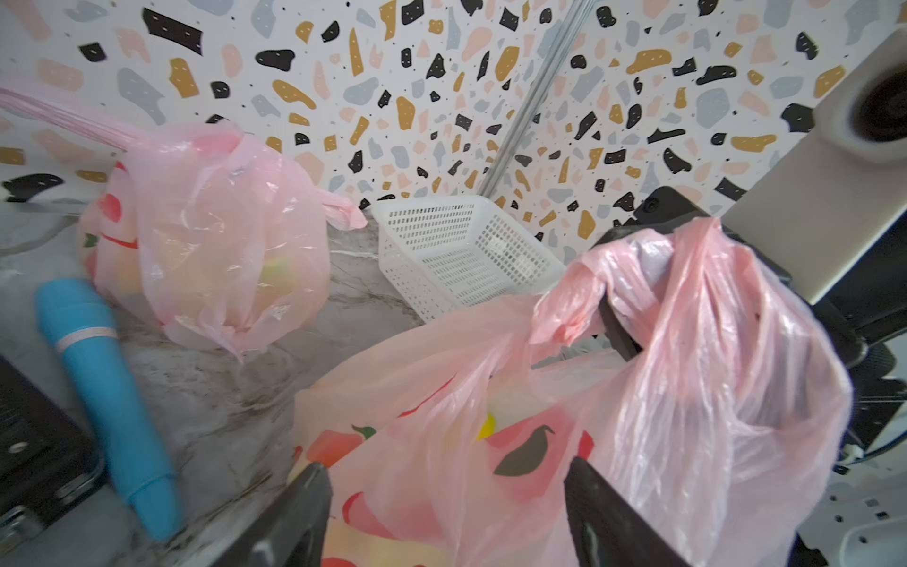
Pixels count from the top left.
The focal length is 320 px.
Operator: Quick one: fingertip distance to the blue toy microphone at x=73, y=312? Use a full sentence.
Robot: The Euclidean distance from the gripper fingertips to the blue toy microphone at x=73, y=312 is 365 millimetres.
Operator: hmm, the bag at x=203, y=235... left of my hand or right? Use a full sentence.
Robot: To reach the bag at x=203, y=235, the hand has to go left.
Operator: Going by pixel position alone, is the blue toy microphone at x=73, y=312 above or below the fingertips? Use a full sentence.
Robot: In the shot, the blue toy microphone at x=73, y=312 is above the fingertips.
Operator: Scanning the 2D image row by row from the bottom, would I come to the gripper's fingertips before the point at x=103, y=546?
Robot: No.
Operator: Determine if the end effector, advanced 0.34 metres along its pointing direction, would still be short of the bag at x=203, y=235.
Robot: no
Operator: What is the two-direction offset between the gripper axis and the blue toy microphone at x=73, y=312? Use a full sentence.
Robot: The sideways and vertical offset from the gripper's axis to the blue toy microphone at x=73, y=312 is 318 millimetres to the left and 45 millimetres down.
